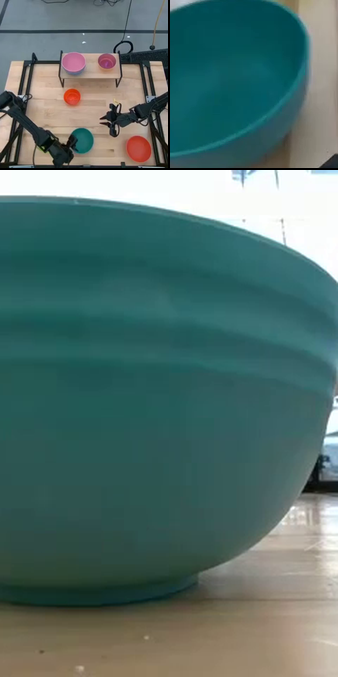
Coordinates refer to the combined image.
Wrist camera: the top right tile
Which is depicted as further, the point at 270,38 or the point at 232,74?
the point at 232,74

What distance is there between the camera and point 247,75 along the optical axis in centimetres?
29.0

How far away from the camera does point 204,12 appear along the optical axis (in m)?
0.279

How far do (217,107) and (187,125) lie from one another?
0.028 meters

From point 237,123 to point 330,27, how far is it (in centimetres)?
13.7

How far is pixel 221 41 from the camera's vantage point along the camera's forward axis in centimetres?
28.9

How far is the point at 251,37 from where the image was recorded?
10.94 inches

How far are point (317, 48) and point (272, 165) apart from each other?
12.6cm

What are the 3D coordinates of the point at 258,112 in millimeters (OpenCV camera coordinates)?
(4, 24, 270)

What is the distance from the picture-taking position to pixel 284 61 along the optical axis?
0.850 ft

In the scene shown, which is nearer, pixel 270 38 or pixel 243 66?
pixel 270 38

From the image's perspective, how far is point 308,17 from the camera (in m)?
0.337

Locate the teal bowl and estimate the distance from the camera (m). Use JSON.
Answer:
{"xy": [200, 81], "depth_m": 0.296}

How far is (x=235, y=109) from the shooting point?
10.99 inches

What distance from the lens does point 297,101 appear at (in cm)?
20.3

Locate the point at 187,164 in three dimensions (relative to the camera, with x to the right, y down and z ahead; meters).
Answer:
(-0.036, 0.046, 0.193)

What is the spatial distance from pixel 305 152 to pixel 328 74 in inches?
3.11
